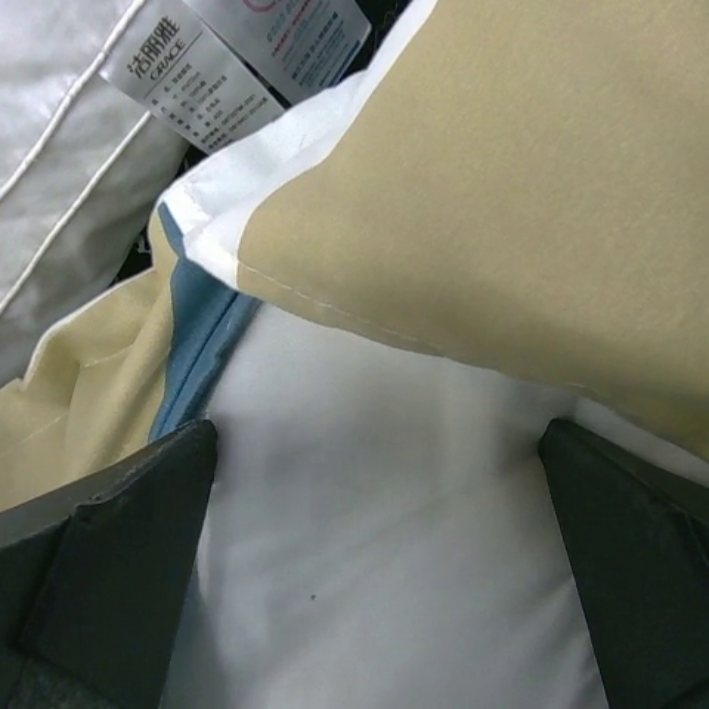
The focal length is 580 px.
**So in this frame, is the tan pillowcase located at (585, 195) off to the left or the right of the gripper?**
Right

**Would advancing the gripper 6 centimeters along its pointing direction leave the fingertips short of the point level with the pillow located at (42, 169)?**
Yes

**To line up sideways with the pillow located at (42, 169), should the gripper move to the left or to the right?**
Left

**From the camera's point of view, does the tan pillowcase located at (585, 195) need to move closer or farther to get to the pillow located at (42, 169)?**
Farther

